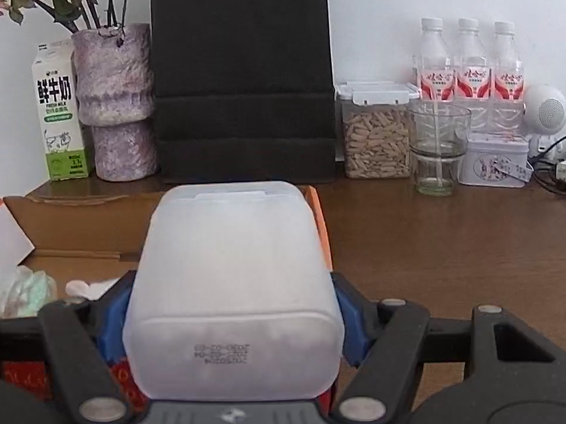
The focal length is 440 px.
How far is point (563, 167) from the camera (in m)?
0.51
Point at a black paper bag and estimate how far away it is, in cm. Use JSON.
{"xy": [243, 60], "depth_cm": 58.5}
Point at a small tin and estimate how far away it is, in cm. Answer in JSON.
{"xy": [496, 162], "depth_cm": 52.3}
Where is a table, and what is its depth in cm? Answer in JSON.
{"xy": [531, 280], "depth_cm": 32.2}
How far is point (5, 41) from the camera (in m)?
0.76
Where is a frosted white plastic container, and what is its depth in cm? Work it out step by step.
Location: (232, 291)
Edge pixels: (130, 294), (334, 289)
Apparent size = √((334 - 130)² + (294 - 289)²) = 204 px
Actual size ≈ 4.9 cm
Depth = focal length · actual size / apparent size = 440 · 4.9 / 204 = 10.6 cm
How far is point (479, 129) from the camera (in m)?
0.58
